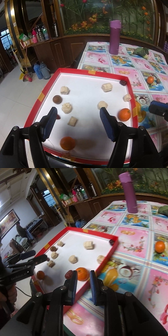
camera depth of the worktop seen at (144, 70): 333 mm
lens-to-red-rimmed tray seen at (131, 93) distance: 210 mm
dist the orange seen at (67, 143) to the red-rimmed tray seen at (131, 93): 216 mm
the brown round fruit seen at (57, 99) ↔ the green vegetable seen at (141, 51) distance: 604 mm
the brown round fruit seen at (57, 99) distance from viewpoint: 201 mm
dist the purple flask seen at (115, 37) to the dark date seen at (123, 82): 296 mm
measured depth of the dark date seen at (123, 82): 258 mm
